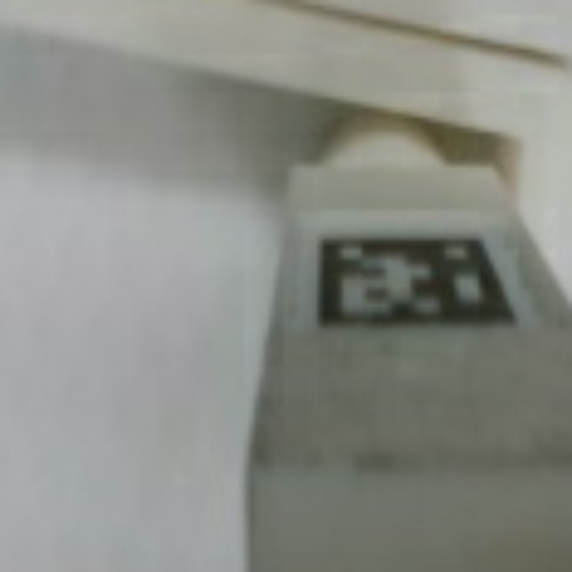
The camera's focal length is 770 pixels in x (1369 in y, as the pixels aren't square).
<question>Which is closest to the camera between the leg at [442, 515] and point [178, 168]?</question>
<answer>It's the leg at [442, 515].</answer>
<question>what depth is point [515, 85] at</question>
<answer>Estimated at 11.4 centimeters.</answer>
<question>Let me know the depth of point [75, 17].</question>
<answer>Somewhere near 12.0 centimeters.</answer>
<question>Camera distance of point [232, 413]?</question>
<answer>I'd say 15.2 centimeters.</answer>
